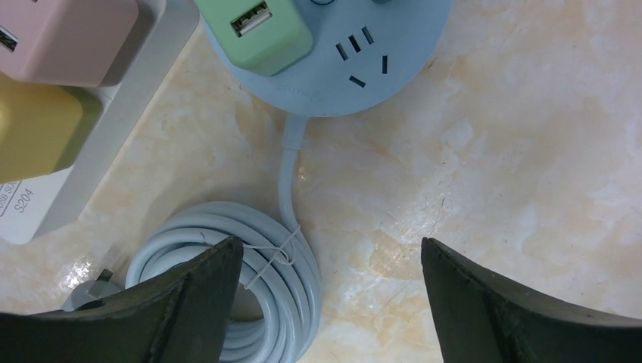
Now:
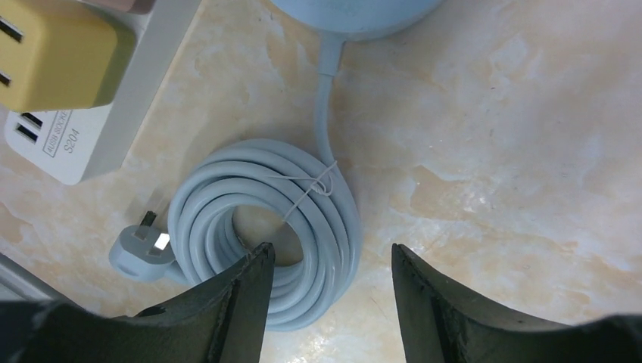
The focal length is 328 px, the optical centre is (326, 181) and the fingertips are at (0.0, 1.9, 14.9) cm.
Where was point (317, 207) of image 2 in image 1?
[279, 277]
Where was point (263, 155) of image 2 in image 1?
[228, 221]
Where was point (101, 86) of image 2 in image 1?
[63, 154]
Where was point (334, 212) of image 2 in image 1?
[295, 279]
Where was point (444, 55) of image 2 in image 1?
[400, 132]
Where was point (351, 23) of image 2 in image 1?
[315, 108]
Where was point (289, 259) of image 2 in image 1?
[249, 315]
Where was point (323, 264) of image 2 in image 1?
[284, 323]
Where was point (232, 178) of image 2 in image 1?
[195, 246]
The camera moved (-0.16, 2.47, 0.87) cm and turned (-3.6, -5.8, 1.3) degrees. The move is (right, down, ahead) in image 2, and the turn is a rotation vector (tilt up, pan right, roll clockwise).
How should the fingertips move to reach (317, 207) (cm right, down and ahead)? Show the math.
In image 1: (279, 277)
Lens distortion: small
Corrected for the turn = (279, 277) rotated by (3.6, 5.8, -1.3) degrees = (315, 255)
Shift in y = 255 - 207 = 48 px
Pixels from centre = 255 - 181 = 74 px
Depth = (focal length * move down - pixels from centre * move ahead) / shift = (328 * 2.47 - 74 * 0.87) / 48 = (810.16 - 64.38) / 48 = 745.78 / 48 = 15.5 cm
Right of the camera = (x - centre x) * depth / focal length = (317 - 326) * 15.5 / 328 = -0.4 cm
Down from the camera = (y - centre y) * depth / focal length = (207 - 181) * 15.5 / 328 = 1.2 cm
Offset = (right, down, depth) - fingertips = (-0.4, 1.2, 15.5) - (0.0, 1.9, 14.9) = (-0.4, -0.7, 0.6) cm
Between the fingers? maybe
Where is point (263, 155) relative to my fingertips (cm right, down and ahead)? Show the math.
In image 1: (228, 221)
Lens distortion: small
Corrected for the turn = (228, 221) rotated by (3.6, 5.8, -1.3) degrees = (264, 201)
Shift in y = 201 - 155 = 46 px
Pixels from centre = 201 - 181 = 20 px
Depth = (focal length * move down - pixels from centre * move ahead) / shift = (328 * 2.47 - 20 * 0.87) / 46 = (810.16 - 17.4) / 46 = 792.76 / 46 = 17.2 cm
Right of the camera = (x - centre x) * depth / focal length = (263 - 326) * 17.2 / 328 = -3.3 cm
Down from the camera = (y - centre y) * depth / focal length = (155 - 181) * 17.2 / 328 = -1.4 cm
Offset = (right, down, depth) - fingertips = (-3.3, -1.4, 17.2) - (0.0, 1.9, 14.9) = (-3.3, -3.3, 2.3) cm
Between the fingers? no
